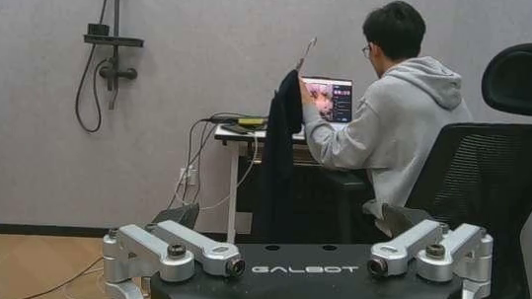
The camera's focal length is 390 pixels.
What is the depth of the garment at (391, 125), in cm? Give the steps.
True size ≈ 44.1 cm
Opposite edges: (346, 168), (449, 70)
Size in the image = √((449 - 346)² + (168 - 70)²) = 142 px
Distance from the camera = focal length × true size / size in the image = 390 × 44.1 / 142 = 121.1 cm
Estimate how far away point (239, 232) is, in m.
2.11
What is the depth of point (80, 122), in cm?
213.5
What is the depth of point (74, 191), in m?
2.19
